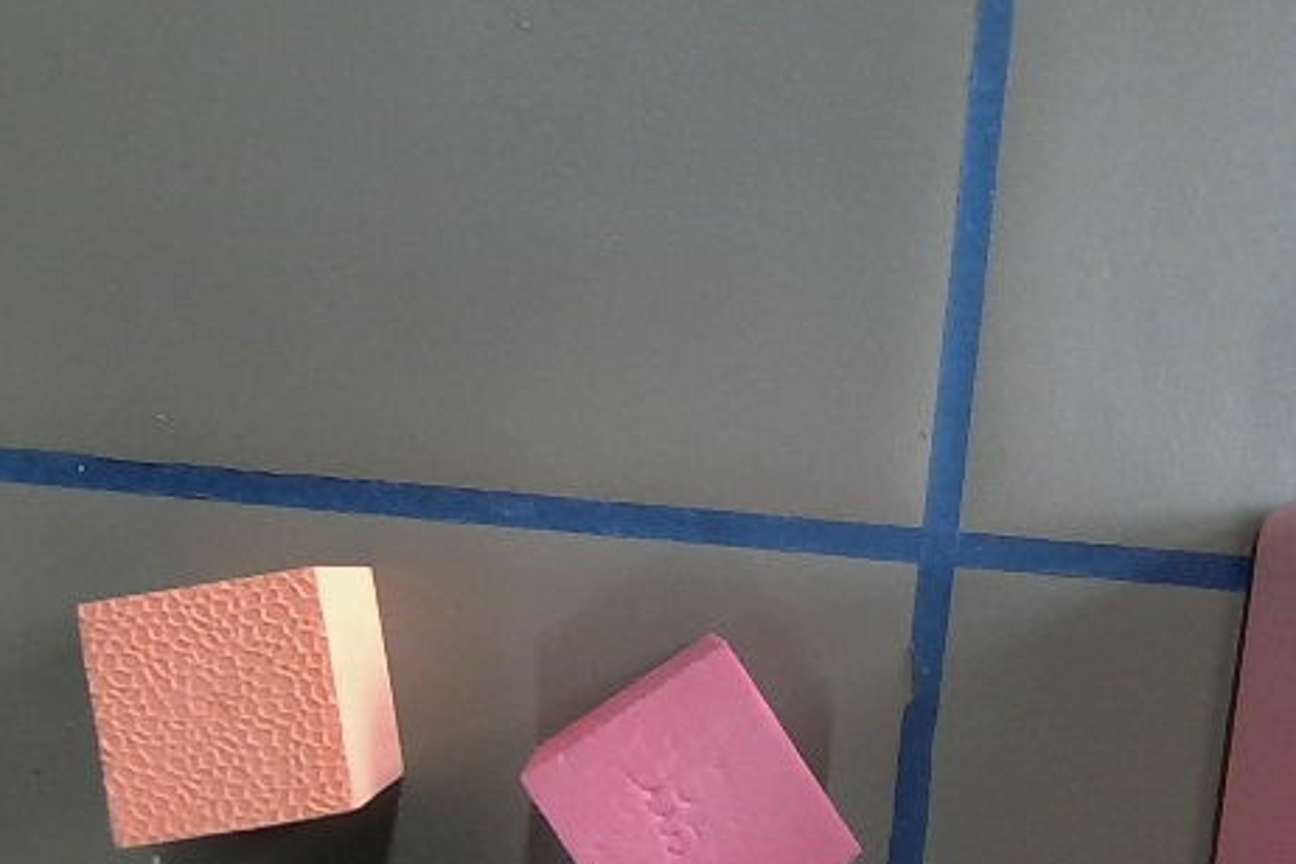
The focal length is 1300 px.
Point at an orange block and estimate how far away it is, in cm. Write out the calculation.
Position in the image: (237, 705)
Endpoints: (222, 583), (263, 829)
Apparent size = sqrt((263 - 222)^2 + (829 - 583)^2) = 249 px
True size ≈ 6.0 cm
Depth = focal length * true size / apparent size = 1300 * 6.0 / 249 = 31.3 cm
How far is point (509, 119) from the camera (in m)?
0.36
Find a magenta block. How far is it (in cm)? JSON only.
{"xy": [688, 806], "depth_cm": 31.3}
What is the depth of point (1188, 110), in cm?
36.1
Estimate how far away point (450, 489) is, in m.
0.37
